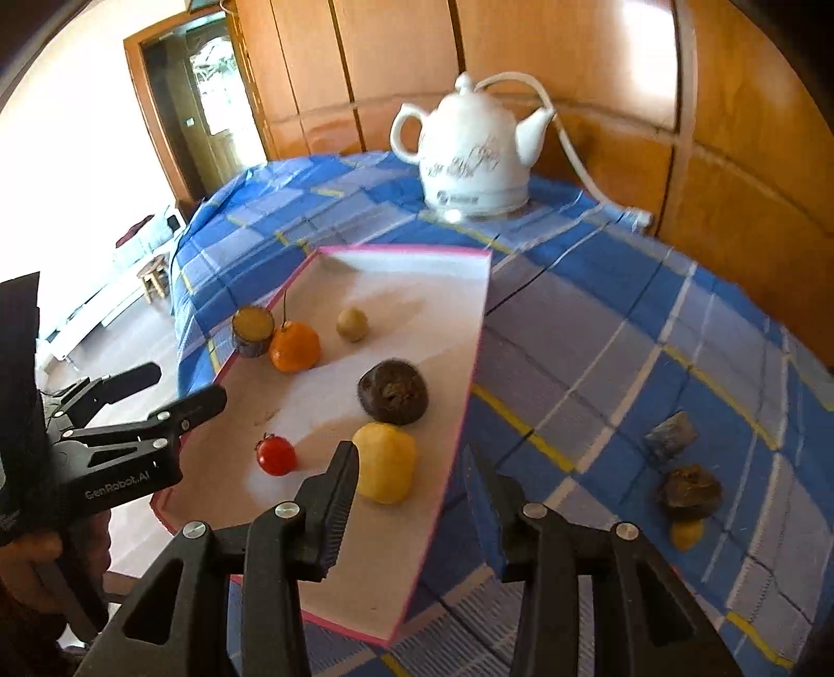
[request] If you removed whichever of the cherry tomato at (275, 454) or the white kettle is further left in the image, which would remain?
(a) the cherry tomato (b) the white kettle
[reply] (b)
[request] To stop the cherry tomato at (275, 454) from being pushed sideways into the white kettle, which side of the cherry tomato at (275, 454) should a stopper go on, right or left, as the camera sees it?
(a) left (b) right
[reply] (b)
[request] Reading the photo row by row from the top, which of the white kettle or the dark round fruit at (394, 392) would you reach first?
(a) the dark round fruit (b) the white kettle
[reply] (b)
